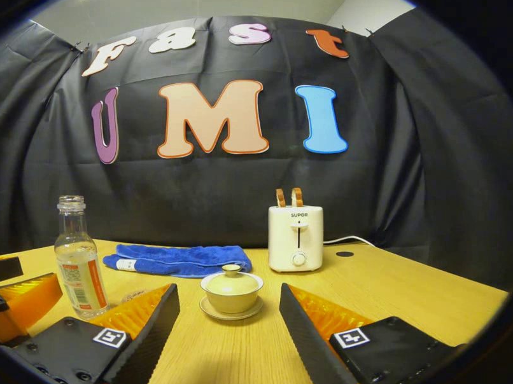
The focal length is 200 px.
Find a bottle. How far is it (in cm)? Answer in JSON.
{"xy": [78, 260], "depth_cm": 17.8}
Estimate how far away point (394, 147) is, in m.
0.56
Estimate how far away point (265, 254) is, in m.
0.60
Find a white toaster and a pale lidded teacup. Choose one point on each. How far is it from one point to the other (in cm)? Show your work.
White toaster: pixel (296, 238), depth ≈ 41.8 cm
Pale lidded teacup: pixel (231, 288), depth ≈ 24.2 cm
Offset across the image ≈ 14.5 cm
Depth offset = 41.8 − 24.2 = 17.6 cm
Total distance = √(offset across the image² + depth offset²) = √(14.5² + 17.6²) = 22.8 cm
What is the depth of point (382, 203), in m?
0.59
